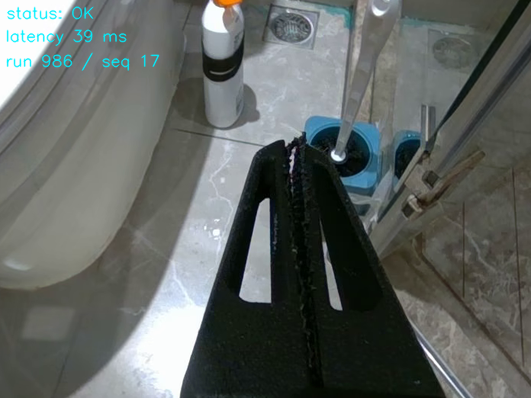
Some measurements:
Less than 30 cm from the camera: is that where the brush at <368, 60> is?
Nope.
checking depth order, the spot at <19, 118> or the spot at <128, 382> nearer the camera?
The spot at <19, 118>.
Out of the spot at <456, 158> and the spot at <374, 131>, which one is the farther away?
The spot at <374, 131>.
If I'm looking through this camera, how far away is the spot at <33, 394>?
63.5 cm.
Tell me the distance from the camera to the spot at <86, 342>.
66.9 cm.
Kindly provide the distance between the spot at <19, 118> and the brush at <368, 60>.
30.8 cm.
